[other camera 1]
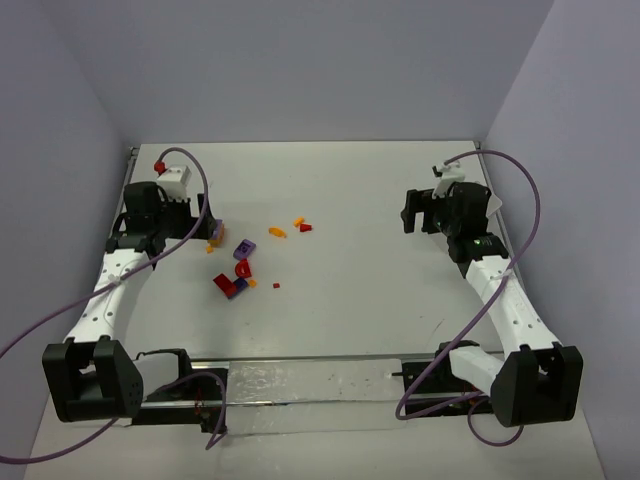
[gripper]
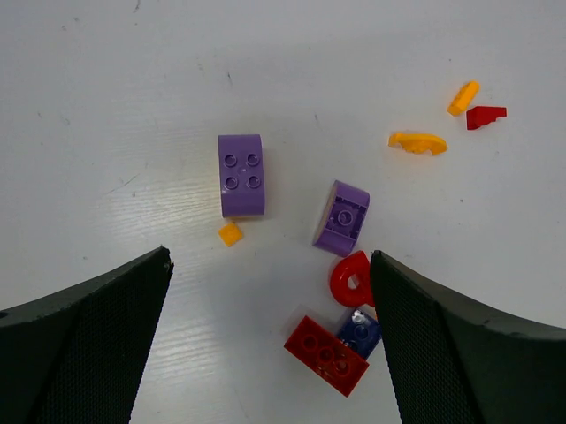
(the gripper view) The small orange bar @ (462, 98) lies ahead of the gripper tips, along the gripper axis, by 0.213 metres.
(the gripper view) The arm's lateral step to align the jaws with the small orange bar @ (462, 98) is 0.175 metres right.
